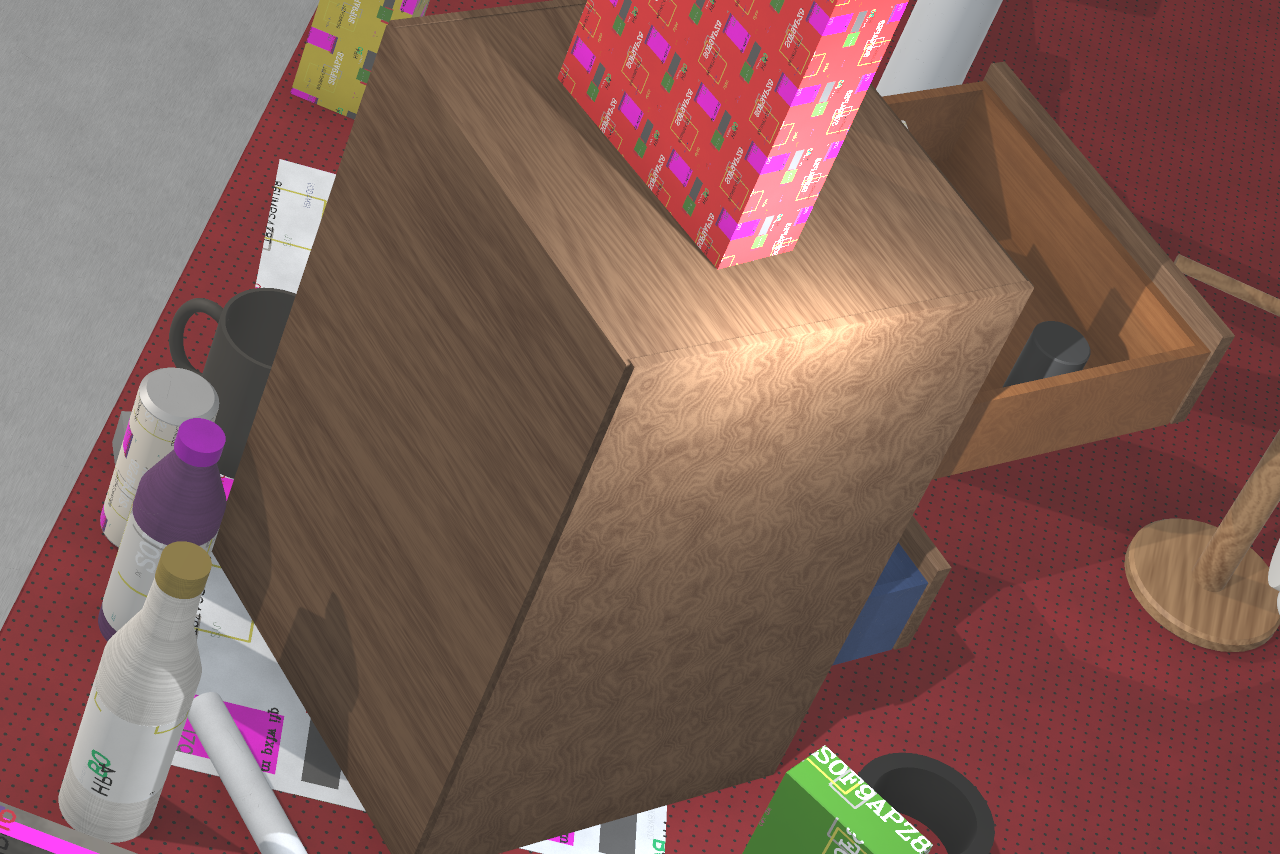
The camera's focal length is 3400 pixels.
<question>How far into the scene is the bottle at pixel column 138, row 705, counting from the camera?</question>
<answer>~2.02 m</answer>
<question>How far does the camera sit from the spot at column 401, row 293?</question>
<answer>~2.04 m</answer>
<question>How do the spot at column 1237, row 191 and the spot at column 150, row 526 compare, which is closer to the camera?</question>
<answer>the spot at column 150, row 526</answer>
